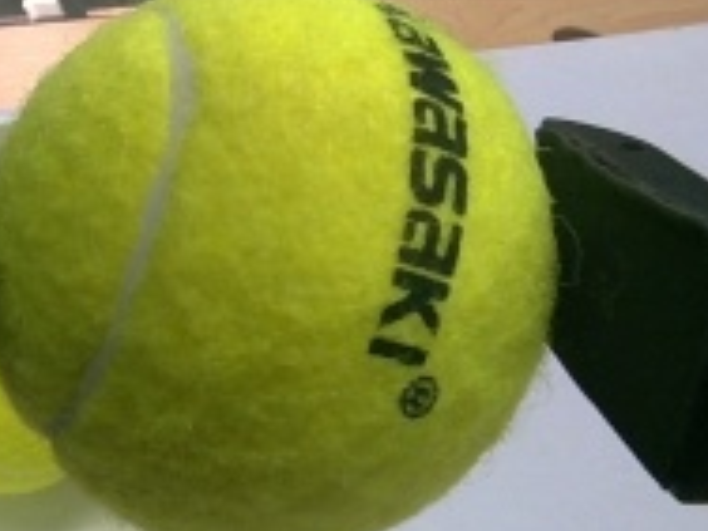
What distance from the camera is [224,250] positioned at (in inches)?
2.55

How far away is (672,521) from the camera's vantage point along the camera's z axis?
31.8 centimetres

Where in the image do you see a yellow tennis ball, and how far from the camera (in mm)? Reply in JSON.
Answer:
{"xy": [265, 254], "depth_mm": 65}

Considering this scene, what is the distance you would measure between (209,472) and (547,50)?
506mm

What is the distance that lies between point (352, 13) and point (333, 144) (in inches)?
0.62

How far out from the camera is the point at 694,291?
8.5cm

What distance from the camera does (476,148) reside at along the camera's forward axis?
73 millimetres

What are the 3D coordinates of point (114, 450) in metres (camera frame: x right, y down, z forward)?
(-0.022, 0.017, 0.072)

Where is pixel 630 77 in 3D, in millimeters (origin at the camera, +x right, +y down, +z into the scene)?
(167, -116, 538)

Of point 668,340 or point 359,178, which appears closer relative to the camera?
point 359,178

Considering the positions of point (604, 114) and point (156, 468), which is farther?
point (604, 114)

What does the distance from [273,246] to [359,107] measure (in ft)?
0.045

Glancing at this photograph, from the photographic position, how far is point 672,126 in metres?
0.508

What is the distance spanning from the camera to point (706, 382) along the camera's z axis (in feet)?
0.277

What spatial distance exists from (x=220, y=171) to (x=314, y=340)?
0.016 metres

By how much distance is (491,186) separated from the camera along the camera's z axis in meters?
0.074

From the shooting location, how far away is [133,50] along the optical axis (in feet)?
0.228

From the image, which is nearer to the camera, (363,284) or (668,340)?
(363,284)
